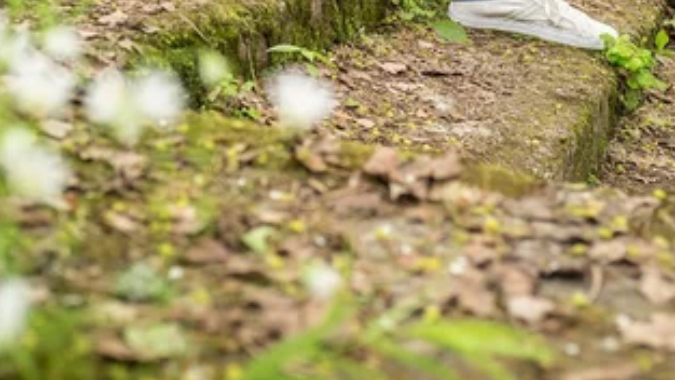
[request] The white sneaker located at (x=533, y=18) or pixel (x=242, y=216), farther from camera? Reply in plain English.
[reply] Between the white sneaker located at (x=533, y=18) and pixel (x=242, y=216), the object deeper in the scene is the white sneaker located at (x=533, y=18).
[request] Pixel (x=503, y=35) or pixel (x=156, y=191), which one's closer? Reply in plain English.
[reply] Measured from the camera, the closer of pixel (x=156, y=191) and pixel (x=503, y=35) is pixel (x=156, y=191).
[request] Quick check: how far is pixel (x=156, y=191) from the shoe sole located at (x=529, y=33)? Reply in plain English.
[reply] Taking depth into account, pixel (x=156, y=191) and the shoe sole located at (x=529, y=33) are 4 feet apart.
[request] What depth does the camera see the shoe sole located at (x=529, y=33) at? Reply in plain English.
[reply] The z-distance from the camera to the shoe sole located at (x=529, y=33) is 9 feet.
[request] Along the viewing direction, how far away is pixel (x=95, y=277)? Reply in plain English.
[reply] Relative to the camera, pixel (x=95, y=277) sits at a depth of 5 feet.
